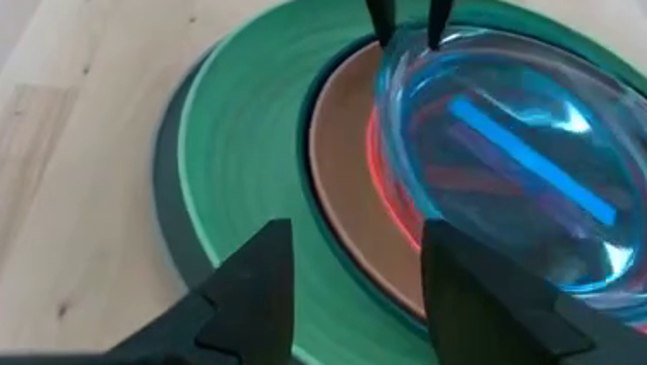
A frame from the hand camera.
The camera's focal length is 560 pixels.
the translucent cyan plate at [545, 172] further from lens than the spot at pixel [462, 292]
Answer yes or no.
Yes

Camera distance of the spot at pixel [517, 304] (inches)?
2.8 in

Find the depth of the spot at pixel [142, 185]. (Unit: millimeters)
267 mm

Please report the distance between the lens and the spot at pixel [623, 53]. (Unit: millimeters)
382 mm

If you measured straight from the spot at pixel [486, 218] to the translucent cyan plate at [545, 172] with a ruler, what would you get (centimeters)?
4.1 cm

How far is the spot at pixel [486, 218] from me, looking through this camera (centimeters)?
23.0 cm

